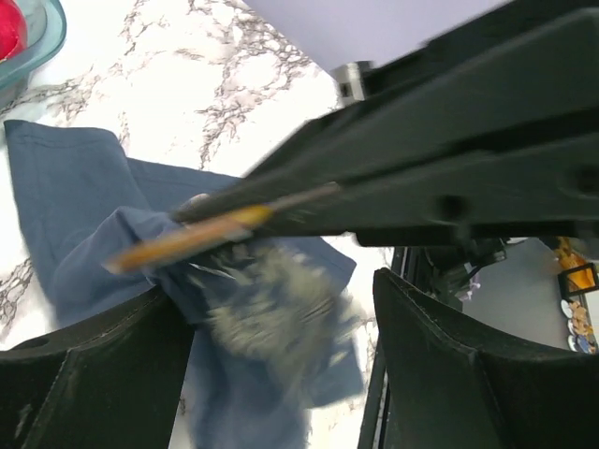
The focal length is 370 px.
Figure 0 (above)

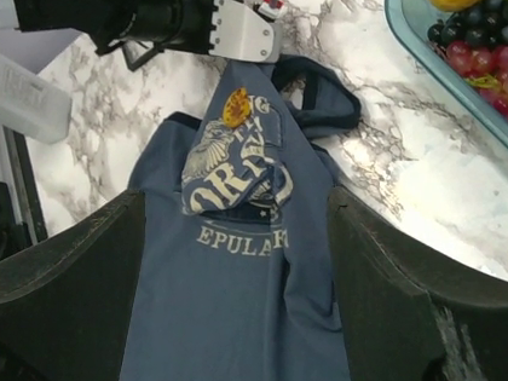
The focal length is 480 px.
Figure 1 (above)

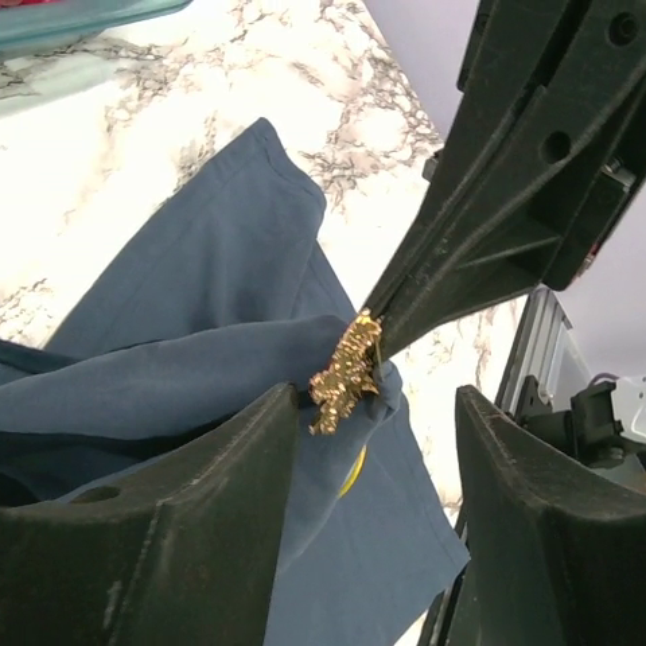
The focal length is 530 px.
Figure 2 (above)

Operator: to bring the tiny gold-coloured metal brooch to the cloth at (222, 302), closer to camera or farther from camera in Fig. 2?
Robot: farther
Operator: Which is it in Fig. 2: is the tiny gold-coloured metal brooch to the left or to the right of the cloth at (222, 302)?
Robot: right
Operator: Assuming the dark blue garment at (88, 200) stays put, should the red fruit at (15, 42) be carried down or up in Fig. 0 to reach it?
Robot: down
